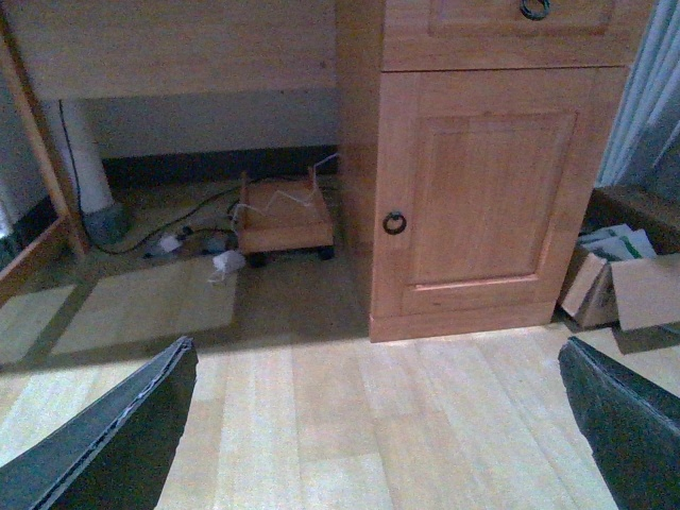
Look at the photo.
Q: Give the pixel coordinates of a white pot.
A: not visible
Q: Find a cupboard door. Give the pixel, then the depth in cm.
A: (x=489, y=192), 76 cm
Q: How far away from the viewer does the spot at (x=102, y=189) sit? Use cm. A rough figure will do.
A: about 128 cm
